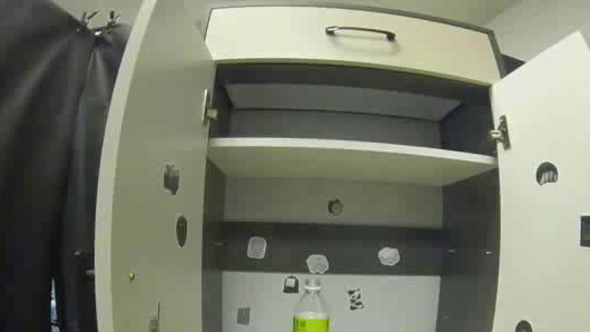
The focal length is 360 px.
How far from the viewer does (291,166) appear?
67.9cm

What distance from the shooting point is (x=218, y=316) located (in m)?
0.65

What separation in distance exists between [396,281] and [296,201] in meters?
0.29

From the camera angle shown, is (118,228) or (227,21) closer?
(118,228)

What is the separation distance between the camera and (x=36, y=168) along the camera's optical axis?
65.5 cm

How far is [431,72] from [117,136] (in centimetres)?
49.1

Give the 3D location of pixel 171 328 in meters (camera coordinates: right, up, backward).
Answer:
(-0.132, -0.186, -0.319)

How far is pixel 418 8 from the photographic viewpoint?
1.85 metres

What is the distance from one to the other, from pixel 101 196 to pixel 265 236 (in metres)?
0.53

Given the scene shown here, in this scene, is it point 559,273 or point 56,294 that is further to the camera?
point 56,294

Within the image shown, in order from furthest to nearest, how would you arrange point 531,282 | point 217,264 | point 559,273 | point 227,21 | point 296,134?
point 296,134 > point 217,264 > point 227,21 > point 531,282 > point 559,273

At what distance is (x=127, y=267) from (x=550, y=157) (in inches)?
19.76

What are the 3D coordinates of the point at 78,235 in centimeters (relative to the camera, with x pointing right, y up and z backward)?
(-52.2, -15.6, -73.2)

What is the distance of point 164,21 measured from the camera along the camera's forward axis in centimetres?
32.3

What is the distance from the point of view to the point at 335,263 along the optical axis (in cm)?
71.5

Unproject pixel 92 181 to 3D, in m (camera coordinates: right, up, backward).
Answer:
(-0.495, -0.012, -0.785)

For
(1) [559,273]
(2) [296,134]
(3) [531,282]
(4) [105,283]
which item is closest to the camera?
(4) [105,283]

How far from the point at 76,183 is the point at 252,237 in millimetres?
470

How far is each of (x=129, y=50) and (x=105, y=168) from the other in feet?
0.40

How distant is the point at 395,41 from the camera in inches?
22.24

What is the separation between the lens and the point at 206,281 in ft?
1.87

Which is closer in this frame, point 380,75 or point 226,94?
point 380,75

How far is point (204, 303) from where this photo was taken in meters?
0.54
